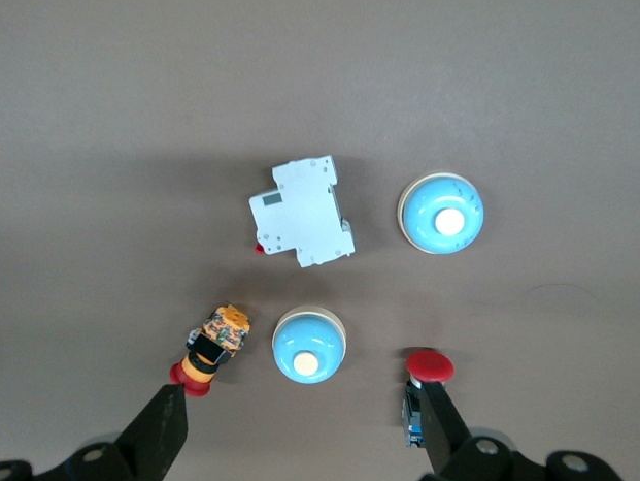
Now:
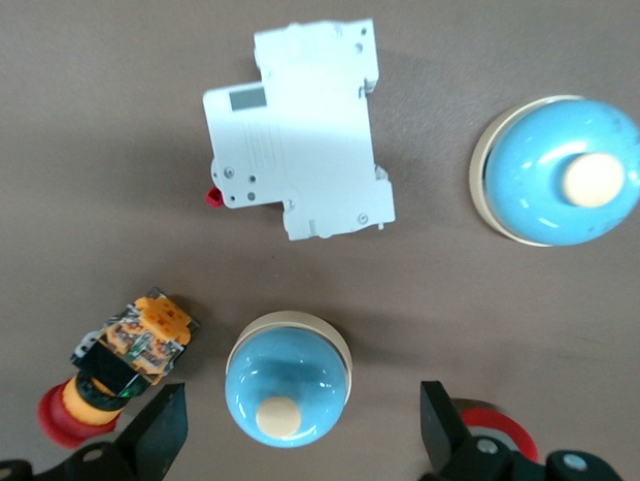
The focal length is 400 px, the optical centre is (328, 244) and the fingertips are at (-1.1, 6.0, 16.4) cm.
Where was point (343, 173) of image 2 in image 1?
[325, 231]
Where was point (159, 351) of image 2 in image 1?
[235, 335]
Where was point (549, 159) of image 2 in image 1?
[429, 211]
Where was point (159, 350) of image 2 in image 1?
[235, 335]
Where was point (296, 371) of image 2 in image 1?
[313, 338]
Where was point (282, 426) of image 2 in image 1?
[308, 371]
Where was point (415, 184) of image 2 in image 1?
[368, 225]
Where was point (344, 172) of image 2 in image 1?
[325, 230]
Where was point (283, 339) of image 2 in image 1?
[304, 321]
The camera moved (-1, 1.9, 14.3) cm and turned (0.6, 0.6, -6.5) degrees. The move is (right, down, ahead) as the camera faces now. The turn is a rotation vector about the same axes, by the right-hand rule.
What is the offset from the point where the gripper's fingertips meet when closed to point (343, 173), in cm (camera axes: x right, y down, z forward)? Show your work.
Match in image 1: (325, 231)
Lens distortion: small
Without the rotation = (325, 231) rotated by (-0.6, -0.6, 6.5) degrees = (322, 235)
Shift in y = 235 - 173 = 62 px
Pixels from centre = 235 - 244 = -9 px
Depth = (focal length * move down - pixels from centre * move ahead) / shift = (400 * 1.9 - (-9) * 14.3) / 62 = (760 - (-128.7)) / 62 = 888.7 / 62 = 14.3 cm
Right of the camera = (x - centre x) * depth / focal length = (343 - 328) * 14.3 / 400 = 0.5 cm
Down from the camera = (y - centre y) * depth / focal length = (173 - 244) * 14.3 / 400 = -2.5 cm
From the fingertips = (right, down, depth) - fingertips = (0.5, -2.5, 14.3) - (-1.1, 6.0, 16.4) = (1.6, -8.5, -2.1) cm
Would closing now pinch that exact spot? no
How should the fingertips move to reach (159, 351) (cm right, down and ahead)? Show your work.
Match in image 1: (235, 335)
Lens distortion: small
Without the rotation = (235, 335) rotated by (-0.6, -0.6, 6.5) degrees = (220, 328)
Shift in x = 220 - 159 = 61 px
Pixels from centre = 220 - 328 = -108 px
Depth = (focal length * move right - pixels from centre * move ahead) / shift = (400 * (-1) - (-108) * 14.3) / 61 = (-400 - (-1544.4)) / 61 = 1144.4 / 61 = 18.8 cm
Right of the camera = (x - centre x) * depth / focal length = (159 - 328) * 18.8 / 400 = -7.9 cm
Down from the camera = (y - centre y) * depth / focal length = (351 - 244) * 18.8 / 400 = 5.0 cm
From the fingertips = (right, down, depth) - fingertips = (-7.9, 5.0, 18.8) - (-1.1, 6.0, 16.4) = (-6.8, -1.0, 2.4) cm
Would closing now pinch that exact spot? no
